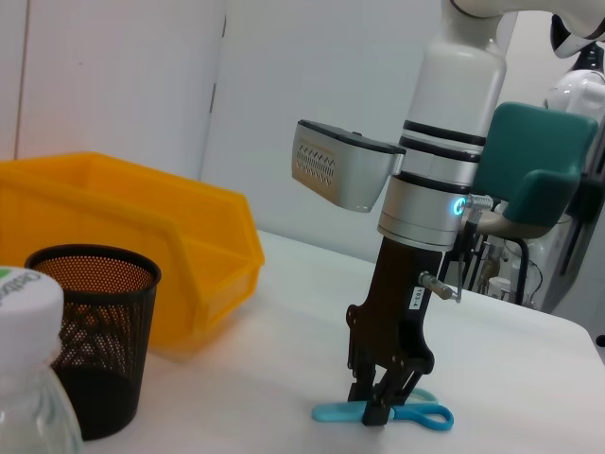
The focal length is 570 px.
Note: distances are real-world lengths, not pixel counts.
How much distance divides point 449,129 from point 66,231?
1.046ft

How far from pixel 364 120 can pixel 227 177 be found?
23.6cm

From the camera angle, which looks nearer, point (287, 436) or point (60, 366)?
point (60, 366)

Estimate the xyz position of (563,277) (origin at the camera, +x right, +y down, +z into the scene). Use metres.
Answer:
(0.919, 0.166, 1.995)

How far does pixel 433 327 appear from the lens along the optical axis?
2.178 feet

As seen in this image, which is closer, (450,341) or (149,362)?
(149,362)

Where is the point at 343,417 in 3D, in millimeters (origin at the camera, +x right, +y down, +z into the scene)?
(37, 146, 449)

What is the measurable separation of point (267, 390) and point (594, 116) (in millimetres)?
1686

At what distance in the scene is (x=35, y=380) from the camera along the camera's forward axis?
0.534 feet

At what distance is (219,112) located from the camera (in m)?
0.895

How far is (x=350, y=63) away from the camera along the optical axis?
2.710 feet

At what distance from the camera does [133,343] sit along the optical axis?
36.8 cm

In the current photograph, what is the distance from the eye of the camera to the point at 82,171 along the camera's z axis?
59.8 cm

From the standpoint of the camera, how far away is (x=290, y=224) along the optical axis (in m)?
0.906

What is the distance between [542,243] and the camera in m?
1.934

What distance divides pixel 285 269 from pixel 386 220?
0.363m

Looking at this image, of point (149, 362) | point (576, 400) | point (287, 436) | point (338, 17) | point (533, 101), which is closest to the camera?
point (287, 436)
